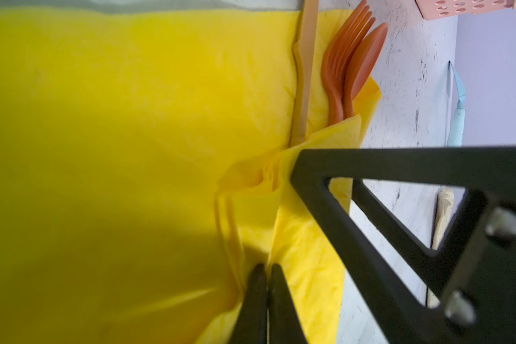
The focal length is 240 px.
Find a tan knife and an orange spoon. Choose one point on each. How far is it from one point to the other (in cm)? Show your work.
Tan knife: pixel (305, 41), depth: about 11.0 cm
Orange spoon: pixel (365, 57), depth: about 13.3 cm
Offset across the image: about 3.8 cm
Depth offset = 13.3 - 11.0 = 2.3 cm
Total distance = sqrt(offset across the image^2 + depth offset^2) = sqrt(3.8^2 + 2.3^2) = 4.4 cm
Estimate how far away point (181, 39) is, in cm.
7.1
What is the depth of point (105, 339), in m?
0.060
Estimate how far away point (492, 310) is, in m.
0.052
